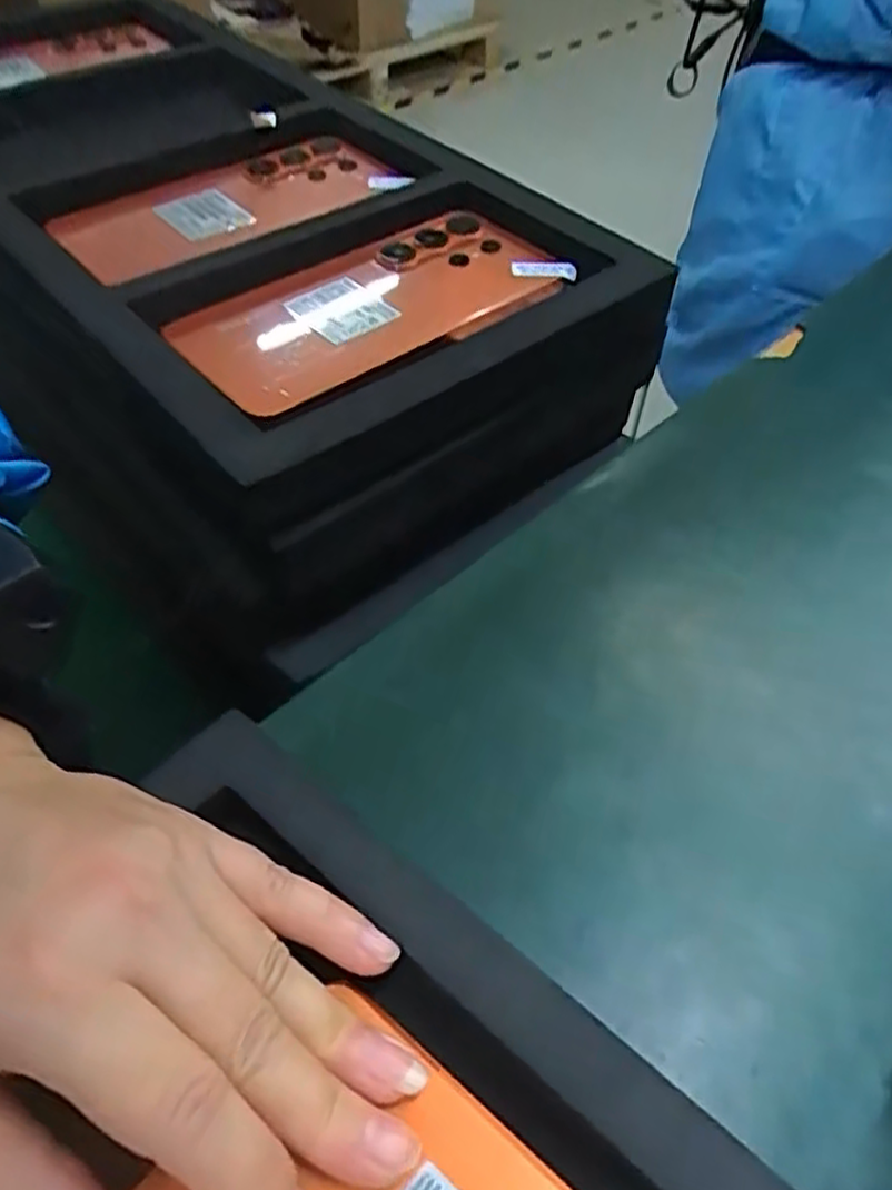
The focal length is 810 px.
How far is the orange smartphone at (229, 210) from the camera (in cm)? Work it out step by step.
Edge pixels: (71, 256), (372, 157)
Real size parallel to the image plane ≈ 15.9 cm
Apparent size = √((372 - 71)² + (256 - 157)²) = 317 px
Distance = focal length × real size / apparent size = 810 × 15.9 / 317 = 40.6 cm
